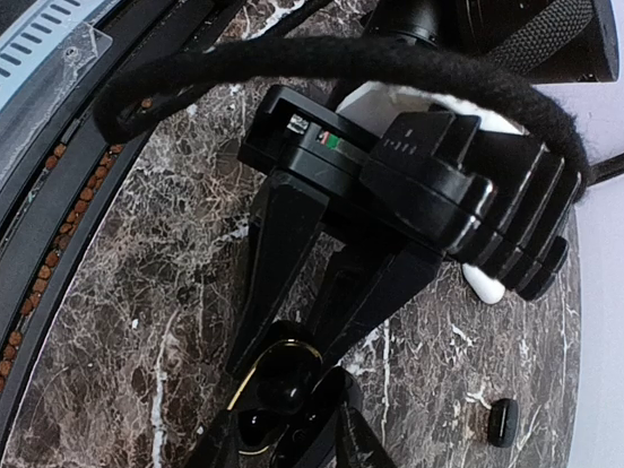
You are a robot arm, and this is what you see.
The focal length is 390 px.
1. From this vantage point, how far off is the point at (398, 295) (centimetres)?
About 13.7 cm.
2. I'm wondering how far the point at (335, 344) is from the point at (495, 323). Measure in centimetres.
About 31.8 cm.
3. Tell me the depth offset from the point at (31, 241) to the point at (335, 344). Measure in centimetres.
About -2.7 cm.
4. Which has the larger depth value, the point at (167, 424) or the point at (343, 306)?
The point at (167, 424).
